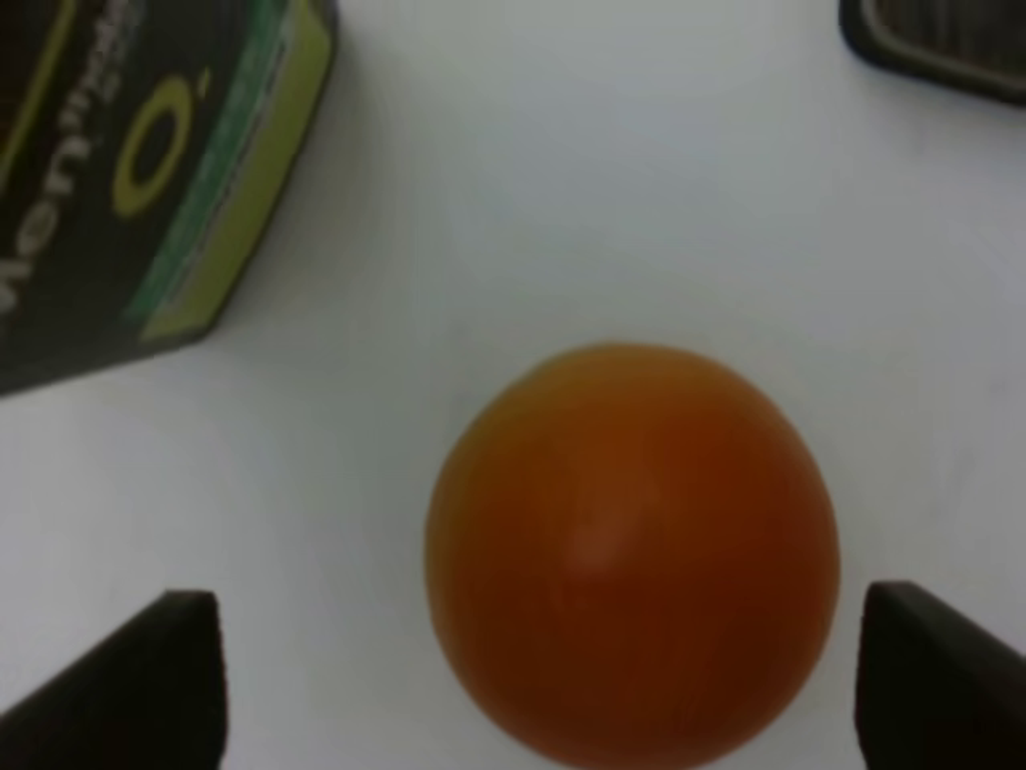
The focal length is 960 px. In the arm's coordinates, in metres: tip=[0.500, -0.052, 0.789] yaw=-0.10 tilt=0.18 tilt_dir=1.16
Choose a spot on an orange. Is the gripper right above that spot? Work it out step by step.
Orange: pixel (635, 562)
Going straight down, the gripper lands at: (517, 485)
Offset right in the image ≈ 0.015 m
Offset up in the image ≈ 0.001 m
Image right, in the arm's axes = (cos(yaw), sin(yaw)) = (cos(-0.10), sin(-0.10)) = (0.995, -0.100)
Image up, in the arm's axes = (-sin(yaw), cos(yaw)) = (0.100, 0.995)
Move = offset right × image right + offset up × image up = 0.015 × (0.995, -0.100) + 0.001 × (0.100, 0.995) = (0.015, -0.001) m
New position = tip + move = (0.500, -0.052) + (0.015, -0.001) = (0.515, -0.053) m
Length of the move = √(0.015² + (-0.001)²) = 0.015 m
Lined up (within 0.02 m)? 0.015 < 0.02, so yes
